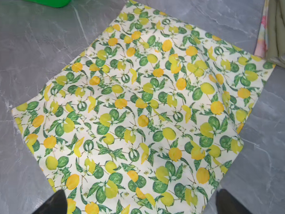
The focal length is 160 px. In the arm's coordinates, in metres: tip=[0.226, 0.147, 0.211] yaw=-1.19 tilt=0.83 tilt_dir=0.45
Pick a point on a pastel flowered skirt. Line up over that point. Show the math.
Pastel flowered skirt: pixel (262, 34)
Spot straight below the gripper: (147, 180)
Error right in the picture ≈ 0.259 m
Error up in the picture ≈ 0.278 m
Picture right, in the arm's axes = (cos(yaw), sin(yaw)) = (cos(-1.19), sin(-1.19)) = (0.372, -0.928)
Picture up, in the arm's axes = (-sin(yaw), cos(yaw)) = (0.928, 0.372)
Move = error right · picture right + error up · picture up = 0.259 · (0.372, -0.928) + 0.278 · (0.928, 0.372) = (0.354, -0.137) m
Goal = tip + move = (0.226, 0.147) + (0.354, -0.137) = (0.580, 0.010) m
Length of the move = √(0.354² + (-0.137)²) = 0.380 m
Lined up before moving (within 0.02 m)? 0.380 ≥ 0.02, so no
